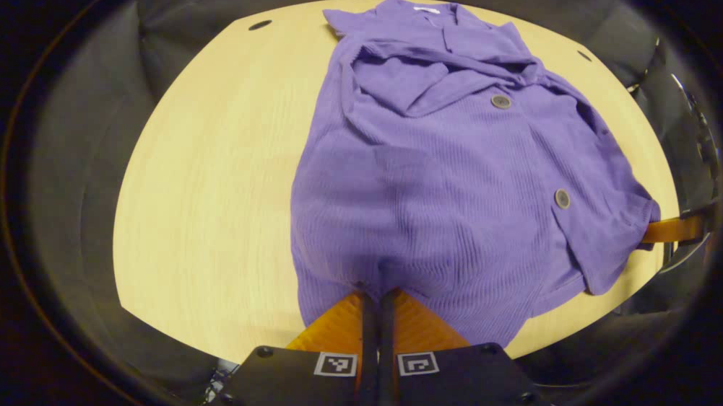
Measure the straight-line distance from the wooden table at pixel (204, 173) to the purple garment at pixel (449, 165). approx. 24.8 cm
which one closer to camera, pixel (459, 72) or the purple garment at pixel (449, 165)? the purple garment at pixel (449, 165)
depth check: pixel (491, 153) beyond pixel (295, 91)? no
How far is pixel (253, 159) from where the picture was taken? approx. 20.8 cm
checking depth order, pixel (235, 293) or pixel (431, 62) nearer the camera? pixel (235, 293)
